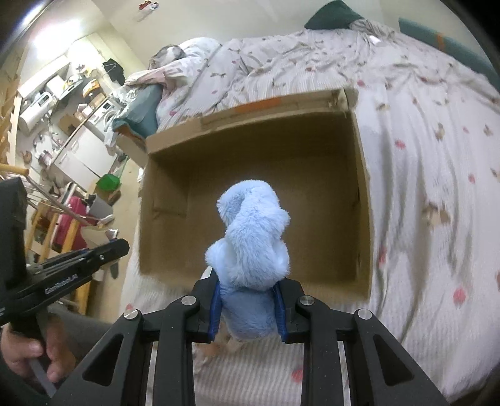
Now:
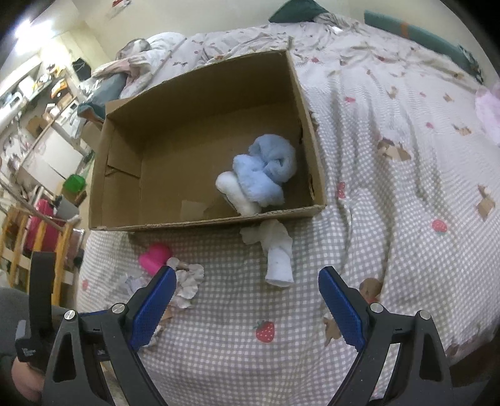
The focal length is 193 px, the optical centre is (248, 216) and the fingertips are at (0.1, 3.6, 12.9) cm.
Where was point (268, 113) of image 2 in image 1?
[321, 166]
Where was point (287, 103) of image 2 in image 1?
[343, 160]
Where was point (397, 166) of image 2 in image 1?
[437, 233]
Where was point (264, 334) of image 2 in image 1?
[299, 374]
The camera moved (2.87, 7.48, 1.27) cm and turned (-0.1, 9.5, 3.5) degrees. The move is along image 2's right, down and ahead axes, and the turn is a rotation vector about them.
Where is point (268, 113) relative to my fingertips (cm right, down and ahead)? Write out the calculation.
In image 1: (321, 166)
Lens distortion: too large to triangulate
Depth by eye ~ 25.7 cm
Right of the camera ~ 2.9 cm
Down from the camera ~ -15.3 cm
Offset = (right, down, depth) - fingertips = (2.9, -15.3, 25.7) - (0.1, 3.6, 12.9) = (2.8, -18.9, 12.8) cm
Between the fingers? no
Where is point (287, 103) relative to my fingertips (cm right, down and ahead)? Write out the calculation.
In image 1: (343, 160)
Lens distortion: too large to triangulate
Depth by eye ~ 24.8 cm
Right of the camera ~ 5.9 cm
Down from the camera ~ -17.0 cm
Offset = (right, down, depth) - fingertips = (5.9, -17.0, 24.8) - (0.1, 3.6, 12.9) = (5.8, -20.6, 11.9) cm
Between the fingers? no
